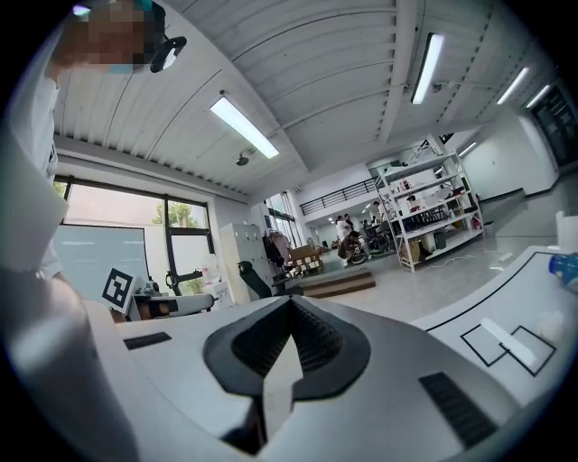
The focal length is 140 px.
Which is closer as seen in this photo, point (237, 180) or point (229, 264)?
point (229, 264)

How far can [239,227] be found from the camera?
8.804ft

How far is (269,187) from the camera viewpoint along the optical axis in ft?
11.841

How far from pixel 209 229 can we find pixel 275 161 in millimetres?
2038

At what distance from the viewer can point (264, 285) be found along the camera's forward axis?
1986 millimetres

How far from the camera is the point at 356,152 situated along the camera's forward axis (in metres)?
2.850

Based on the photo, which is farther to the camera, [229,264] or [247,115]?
[229,264]

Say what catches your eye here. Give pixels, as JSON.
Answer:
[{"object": "blue trash", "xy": [564, 268]}]

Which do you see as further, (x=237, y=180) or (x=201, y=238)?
(x=237, y=180)

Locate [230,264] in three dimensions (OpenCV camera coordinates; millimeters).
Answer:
(-1193, 681, 2487)

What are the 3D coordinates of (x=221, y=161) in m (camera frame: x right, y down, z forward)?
(-1.304, -1.263, 2.221)

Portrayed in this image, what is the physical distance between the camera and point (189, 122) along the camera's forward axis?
1.246 m

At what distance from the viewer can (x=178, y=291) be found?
1.086 m

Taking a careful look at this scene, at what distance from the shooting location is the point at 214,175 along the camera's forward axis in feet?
8.187

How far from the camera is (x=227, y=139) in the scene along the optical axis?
5.844 ft

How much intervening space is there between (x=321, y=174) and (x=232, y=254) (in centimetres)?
275.2

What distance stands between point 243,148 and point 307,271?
3322mm

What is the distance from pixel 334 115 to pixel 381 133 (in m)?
1.419
